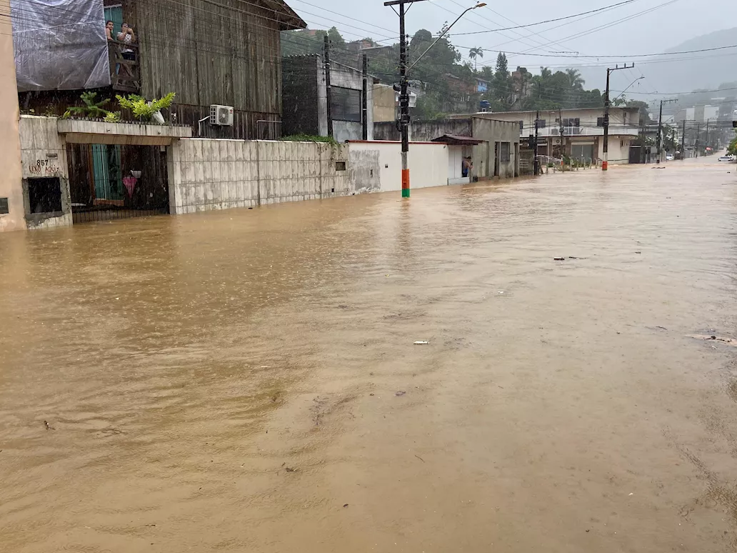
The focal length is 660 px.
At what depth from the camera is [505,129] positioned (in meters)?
51.0

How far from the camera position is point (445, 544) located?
132 inches

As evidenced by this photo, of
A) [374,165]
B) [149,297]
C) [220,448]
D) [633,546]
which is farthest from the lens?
[374,165]

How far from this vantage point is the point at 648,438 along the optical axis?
4475 mm

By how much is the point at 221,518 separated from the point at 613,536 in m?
2.06

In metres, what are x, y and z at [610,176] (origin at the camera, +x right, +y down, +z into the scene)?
(17.89, -7.38, 48.29)

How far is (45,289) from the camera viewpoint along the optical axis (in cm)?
988

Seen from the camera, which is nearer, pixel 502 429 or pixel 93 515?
pixel 93 515

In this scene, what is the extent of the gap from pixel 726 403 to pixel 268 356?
13.0ft

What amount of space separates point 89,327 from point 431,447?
4883mm

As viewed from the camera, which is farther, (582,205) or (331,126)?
(331,126)

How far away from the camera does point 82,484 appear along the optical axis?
405 cm

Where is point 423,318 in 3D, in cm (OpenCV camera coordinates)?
(65, 49, 772)

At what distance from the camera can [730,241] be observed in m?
13.6

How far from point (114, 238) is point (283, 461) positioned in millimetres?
13334

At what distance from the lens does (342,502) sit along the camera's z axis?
378 cm

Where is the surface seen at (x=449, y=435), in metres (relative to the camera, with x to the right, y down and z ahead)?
(0.56, 1.10, 4.58)

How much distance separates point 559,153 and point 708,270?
6807 cm

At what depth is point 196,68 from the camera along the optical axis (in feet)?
86.4

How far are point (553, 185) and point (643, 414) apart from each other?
36.2 meters

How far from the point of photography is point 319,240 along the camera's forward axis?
15.1 m

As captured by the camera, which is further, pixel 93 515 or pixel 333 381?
pixel 333 381

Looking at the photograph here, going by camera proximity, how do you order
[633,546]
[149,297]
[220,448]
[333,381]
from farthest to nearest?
[149,297]
[333,381]
[220,448]
[633,546]
